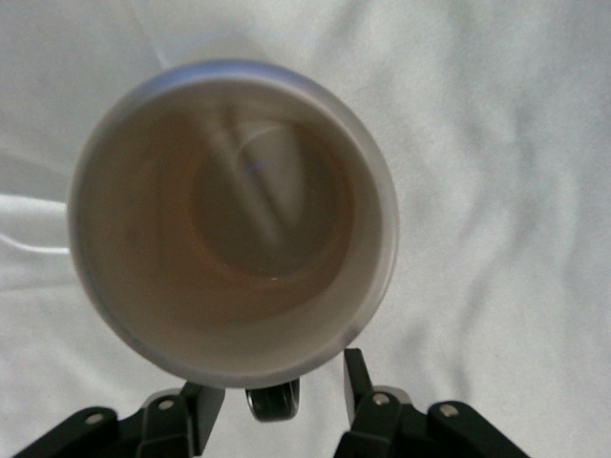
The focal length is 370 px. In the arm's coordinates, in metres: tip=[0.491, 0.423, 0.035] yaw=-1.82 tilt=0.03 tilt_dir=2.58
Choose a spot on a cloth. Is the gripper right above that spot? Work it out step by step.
Cloth: at (482, 97)
Where the gripper would land: (283, 364)
Gap right in the picture ≈ 0.097 m
Gap up in the picture ≈ 0.119 m
Picture right, in the arm's axes = (cos(yaw), sin(yaw)) = (cos(-1.82), sin(-1.82)) = (-0.247, -0.969)
Picture up, in the arm's axes = (-sin(yaw), cos(yaw)) = (0.969, -0.247)
Move = gap right * picture right + gap up * picture up = 0.097 * (-0.247, -0.969) + 0.119 * (0.969, -0.247) = (0.091, -0.123) m
New position = tip + move = (0.491, 0.423) + (0.091, -0.123) = (0.582, 0.300) m
Distance to move = sqrt(0.091^2 + (-0.123)^2) = 0.153 m
Lined up (within 0.02 m)? 0.153 >= 0.02, so no
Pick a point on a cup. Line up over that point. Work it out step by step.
Cup: at (232, 205)
Where the gripper would land: (283, 364)
Gap right in the picture ≈ -0.024 m
Gap up in the picture ≈ 0.069 m
Picture right, in the arm's axes = (cos(yaw), sin(yaw)) = (cos(-1.82), sin(-1.82)) = (-0.247, -0.969)
Picture up, in the arm's axes = (-sin(yaw), cos(yaw)) = (0.969, -0.247)
Move = gap right * picture right + gap up * picture up = -0.024 * (-0.247, -0.969) + 0.069 * (0.969, -0.247) = (0.073, 0.006) m
New position = tip + move = (0.491, 0.423) + (0.073, 0.006) = (0.564, 0.429) m
Distance to move = sqrt(0.073^2 + 0.006^2) = 0.073 m
Lined up before moving (within 0.02 m)? 0.073 >= 0.02, so no
